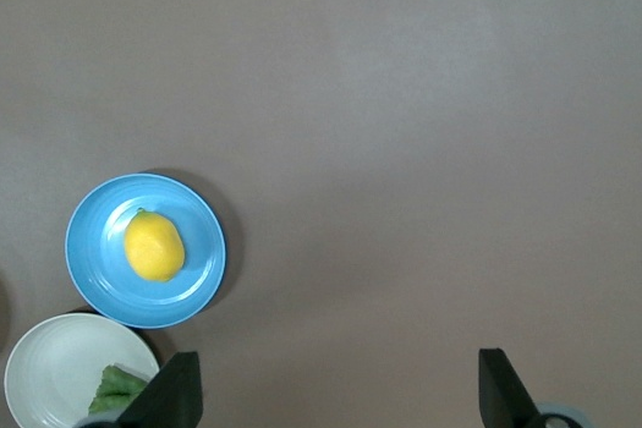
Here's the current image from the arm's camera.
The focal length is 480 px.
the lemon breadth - 0.08 meters
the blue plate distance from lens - 0.61 meters
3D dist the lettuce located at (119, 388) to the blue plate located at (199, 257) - 0.21 meters
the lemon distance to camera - 0.55 meters
